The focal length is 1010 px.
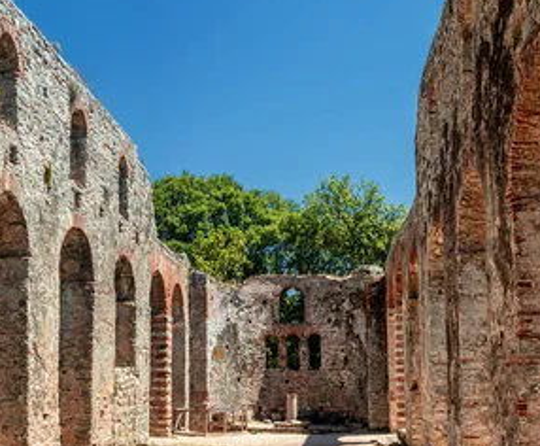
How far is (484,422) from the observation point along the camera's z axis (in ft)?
42.6

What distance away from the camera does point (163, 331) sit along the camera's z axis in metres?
26.1

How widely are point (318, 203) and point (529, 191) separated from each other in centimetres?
4650

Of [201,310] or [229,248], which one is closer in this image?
[201,310]

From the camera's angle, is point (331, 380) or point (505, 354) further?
point (331, 380)

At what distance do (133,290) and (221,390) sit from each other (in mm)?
13142

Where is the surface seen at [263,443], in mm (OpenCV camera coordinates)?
(-189, 5139, 24360)

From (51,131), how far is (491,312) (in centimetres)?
886

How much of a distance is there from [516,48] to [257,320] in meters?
28.6

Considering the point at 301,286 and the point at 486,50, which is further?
the point at 301,286

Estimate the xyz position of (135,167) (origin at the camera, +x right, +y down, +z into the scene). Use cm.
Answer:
(-310, -127, 2305)

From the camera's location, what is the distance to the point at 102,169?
19999mm

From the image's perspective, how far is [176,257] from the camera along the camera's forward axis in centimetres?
2803

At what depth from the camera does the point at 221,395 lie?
3492cm

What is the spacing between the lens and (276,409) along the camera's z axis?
1452 inches

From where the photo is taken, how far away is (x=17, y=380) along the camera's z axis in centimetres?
1524

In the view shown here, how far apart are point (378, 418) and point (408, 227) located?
10438mm

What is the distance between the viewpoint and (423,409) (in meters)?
17.6

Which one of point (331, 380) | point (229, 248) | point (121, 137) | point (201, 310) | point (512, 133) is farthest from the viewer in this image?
point (229, 248)

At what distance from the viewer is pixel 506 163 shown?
32.4 ft

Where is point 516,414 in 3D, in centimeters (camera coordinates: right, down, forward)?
(228, 178, 993)

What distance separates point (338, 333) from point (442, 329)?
785 inches

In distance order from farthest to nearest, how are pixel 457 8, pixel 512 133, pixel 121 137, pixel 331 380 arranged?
pixel 331 380 → pixel 121 137 → pixel 457 8 → pixel 512 133
